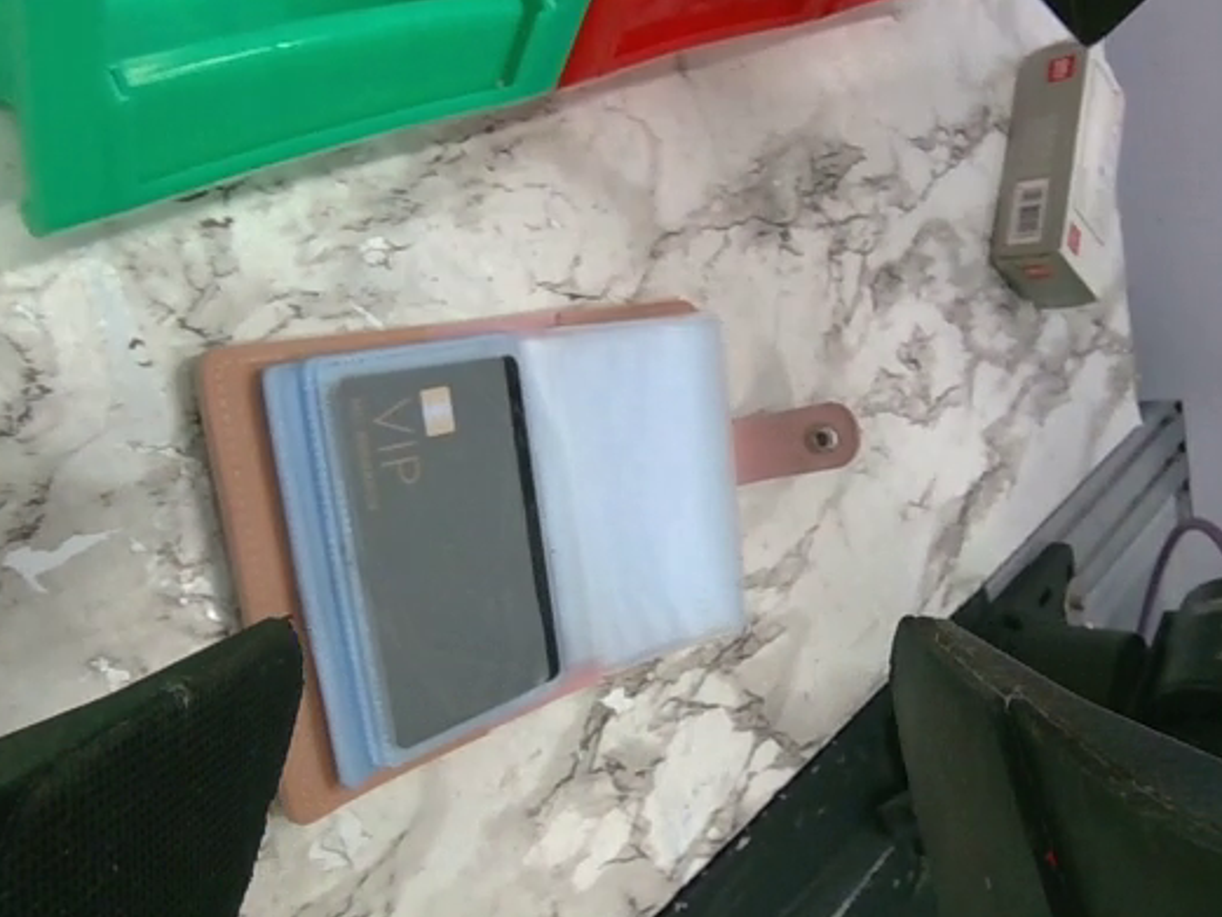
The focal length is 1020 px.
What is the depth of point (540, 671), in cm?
26.7
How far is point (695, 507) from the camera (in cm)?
28.8
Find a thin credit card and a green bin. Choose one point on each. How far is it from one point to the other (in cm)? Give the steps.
Thin credit card: pixel (432, 423), depth ≈ 23.8 cm
Green bin: pixel (191, 59), depth ≈ 16.0 cm
Offset across the image ≈ 5.6 cm
Depth offset = 23.8 - 16.0 = 7.8 cm
Total distance = sqrt(offset across the image^2 + depth offset^2) = sqrt(5.6^2 + 7.8^2) = 9.6 cm
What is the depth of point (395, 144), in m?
0.241
